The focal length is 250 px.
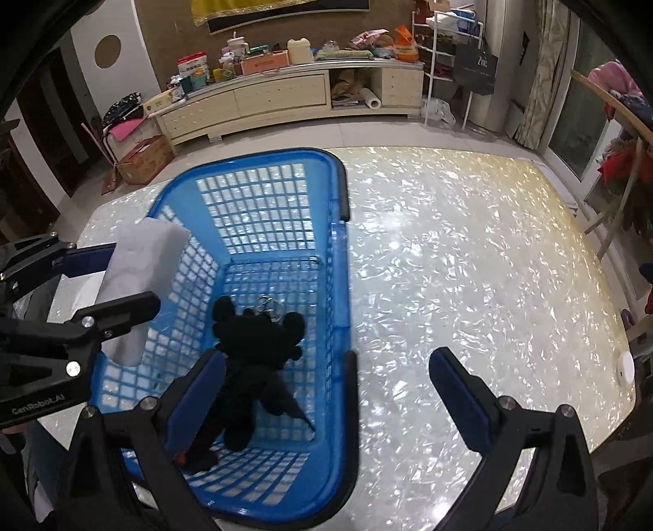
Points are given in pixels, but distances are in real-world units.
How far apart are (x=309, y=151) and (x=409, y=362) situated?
216 millimetres

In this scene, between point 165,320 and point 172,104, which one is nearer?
point 165,320

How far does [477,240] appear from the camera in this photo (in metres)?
0.30

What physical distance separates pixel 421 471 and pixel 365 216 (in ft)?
1.01

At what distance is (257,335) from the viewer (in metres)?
0.20

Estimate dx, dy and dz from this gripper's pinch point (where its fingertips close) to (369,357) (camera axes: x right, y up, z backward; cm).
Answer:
(3.7, -4.0, -10.3)

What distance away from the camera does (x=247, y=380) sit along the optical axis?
0.18m

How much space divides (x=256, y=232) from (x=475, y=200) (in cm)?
33.3

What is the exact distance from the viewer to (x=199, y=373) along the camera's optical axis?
0.08 metres

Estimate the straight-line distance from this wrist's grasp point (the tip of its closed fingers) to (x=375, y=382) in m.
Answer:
0.12

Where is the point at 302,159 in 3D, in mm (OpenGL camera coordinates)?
(-24, 105, -202)

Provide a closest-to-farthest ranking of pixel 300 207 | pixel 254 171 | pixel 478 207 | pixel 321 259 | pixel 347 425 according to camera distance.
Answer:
pixel 347 425, pixel 254 171, pixel 300 207, pixel 321 259, pixel 478 207

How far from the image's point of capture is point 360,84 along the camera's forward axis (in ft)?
4.30

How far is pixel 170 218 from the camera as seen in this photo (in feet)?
0.64

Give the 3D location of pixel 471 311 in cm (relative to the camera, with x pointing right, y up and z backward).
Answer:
(16.0, -3.7, -25.0)

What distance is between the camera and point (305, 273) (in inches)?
11.20

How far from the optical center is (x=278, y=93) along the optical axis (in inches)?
44.80

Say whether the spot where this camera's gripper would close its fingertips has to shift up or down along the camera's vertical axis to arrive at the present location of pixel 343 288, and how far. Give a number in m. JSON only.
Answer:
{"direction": "up", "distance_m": 0.031}

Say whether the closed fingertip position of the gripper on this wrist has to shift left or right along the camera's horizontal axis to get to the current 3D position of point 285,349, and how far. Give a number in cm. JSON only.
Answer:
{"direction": "left", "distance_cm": 3.8}

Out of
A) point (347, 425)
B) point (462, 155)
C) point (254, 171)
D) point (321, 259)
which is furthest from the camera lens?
point (462, 155)

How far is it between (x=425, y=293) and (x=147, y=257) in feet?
0.86

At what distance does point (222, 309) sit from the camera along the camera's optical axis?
0.685 ft

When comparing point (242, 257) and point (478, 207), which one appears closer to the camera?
point (242, 257)

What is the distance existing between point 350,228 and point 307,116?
1.35 meters

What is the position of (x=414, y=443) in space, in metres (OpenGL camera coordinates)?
(0.078, -0.150, -0.183)

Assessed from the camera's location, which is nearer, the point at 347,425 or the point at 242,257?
the point at 347,425

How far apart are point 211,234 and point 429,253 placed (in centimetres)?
25.5
